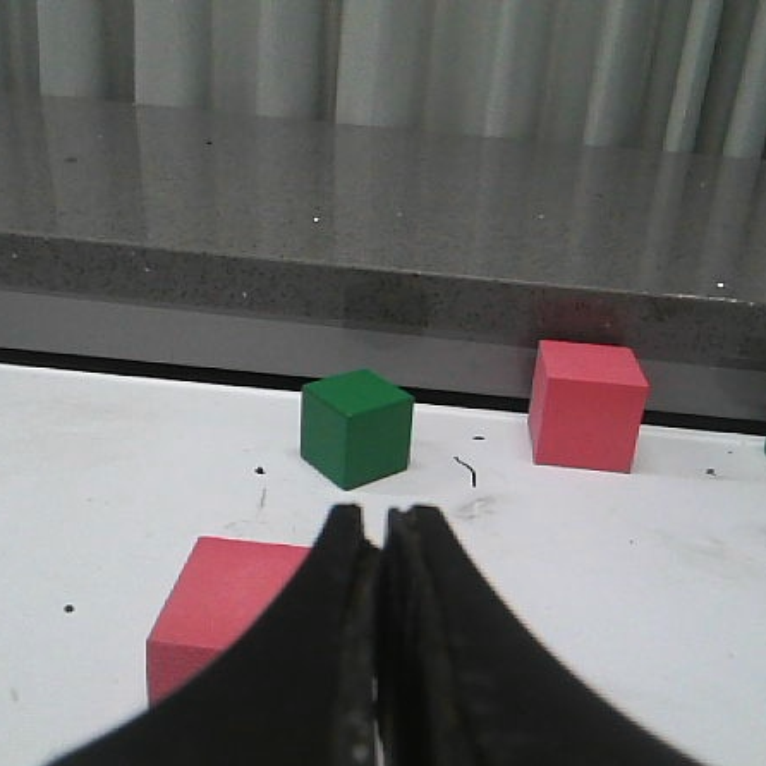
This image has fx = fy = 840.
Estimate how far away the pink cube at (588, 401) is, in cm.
53.5
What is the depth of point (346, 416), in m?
0.460
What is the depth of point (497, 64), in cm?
106.6
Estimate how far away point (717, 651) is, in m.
0.378
